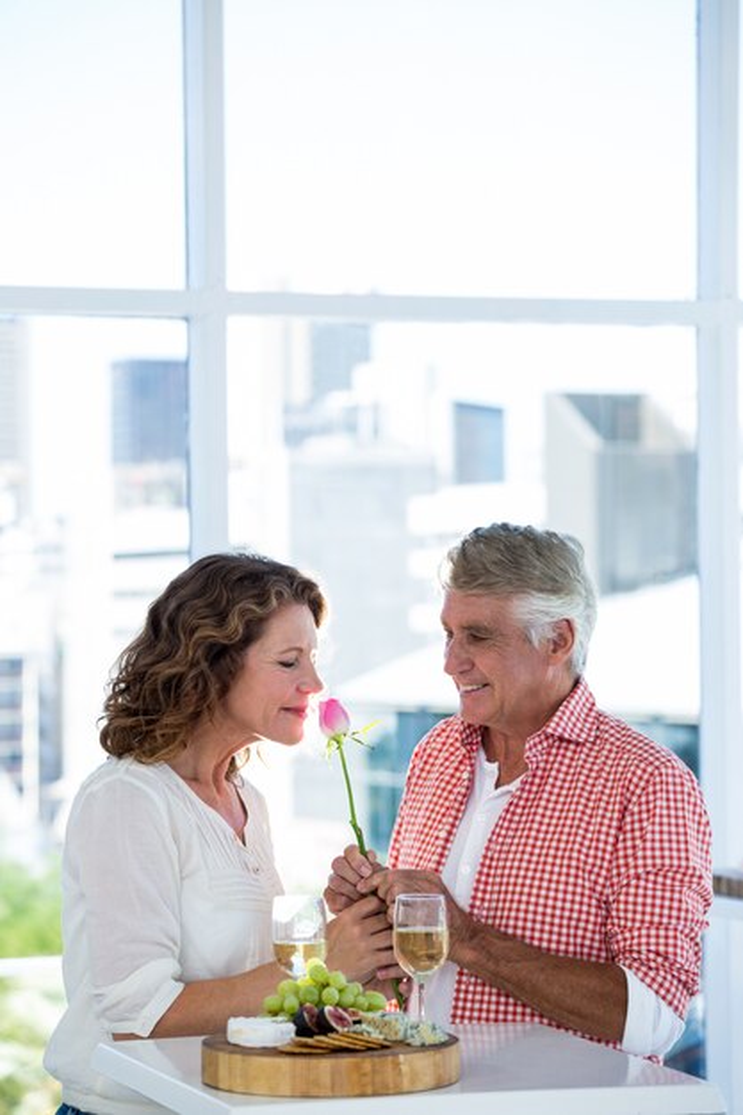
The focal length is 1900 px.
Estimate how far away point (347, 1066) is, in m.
2.459
